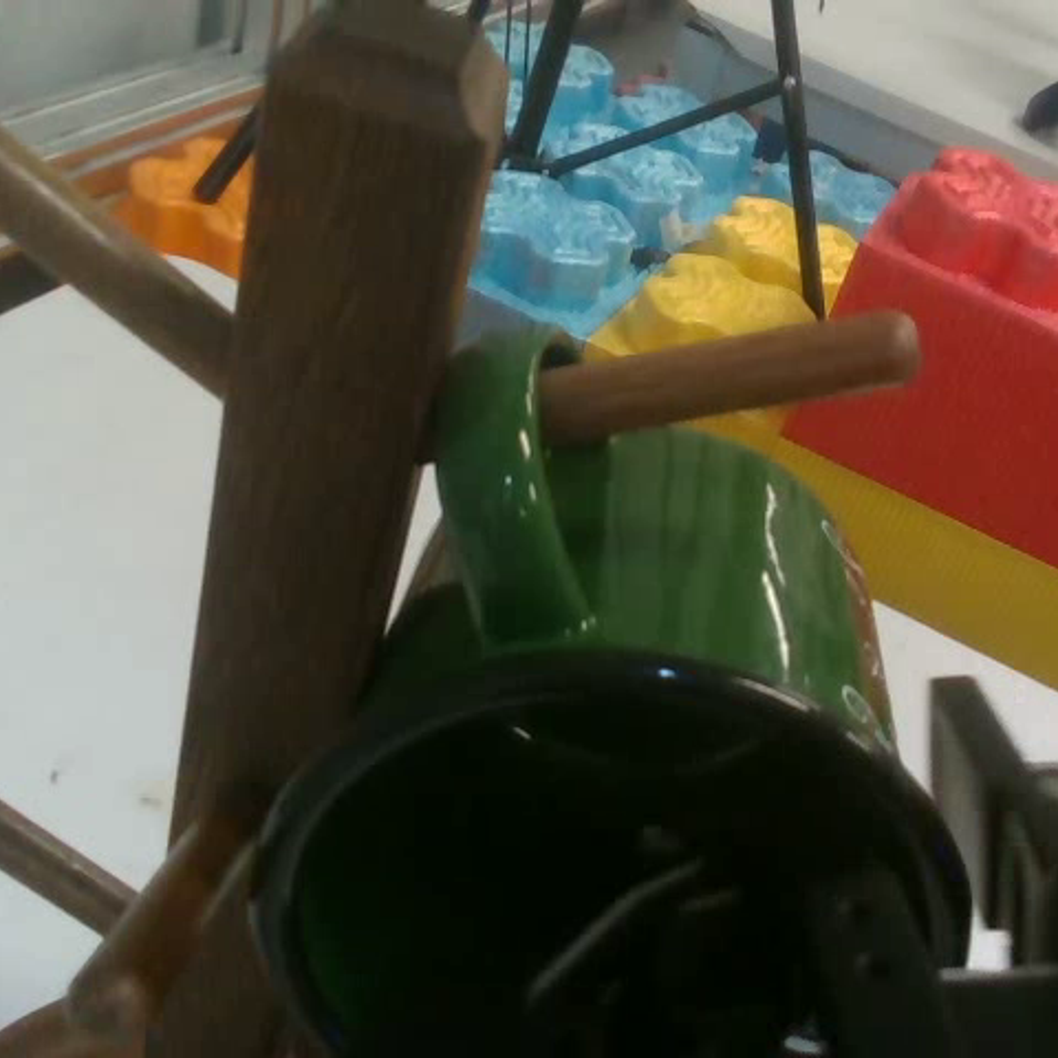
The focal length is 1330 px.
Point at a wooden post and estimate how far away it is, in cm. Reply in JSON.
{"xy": [384, 100], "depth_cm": 13.5}
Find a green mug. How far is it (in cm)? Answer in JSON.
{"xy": [640, 688], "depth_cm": 15.2}
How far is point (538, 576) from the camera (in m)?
0.157
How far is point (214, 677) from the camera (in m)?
0.186
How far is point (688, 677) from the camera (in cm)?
15.2
